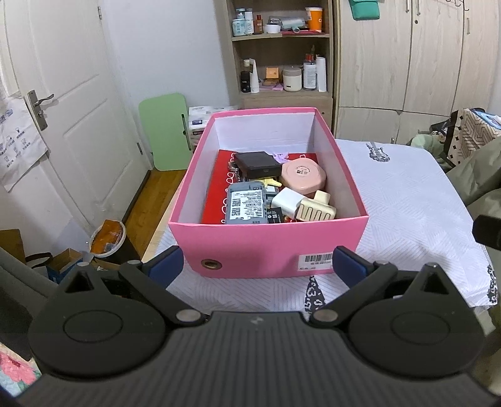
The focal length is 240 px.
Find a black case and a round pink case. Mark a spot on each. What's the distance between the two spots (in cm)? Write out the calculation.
Black case: pixel (258, 163), depth ≈ 38.5 cm
Round pink case: pixel (303, 174), depth ≈ 39.0 cm
Difference across the image ≈ 7.7 cm
Depth difference = 39.0 − 38.5 = 0.5 cm
Straight-line distance = √(difference across the image² + depth difference²) = √(7.7² + 0.5²) = 7.7 cm
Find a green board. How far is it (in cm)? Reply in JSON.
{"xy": [164, 131], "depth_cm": 155.5}
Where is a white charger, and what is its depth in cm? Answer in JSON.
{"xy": [287, 202], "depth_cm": 35.1}
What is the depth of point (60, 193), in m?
0.86
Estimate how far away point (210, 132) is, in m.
0.42
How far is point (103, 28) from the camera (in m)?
0.98
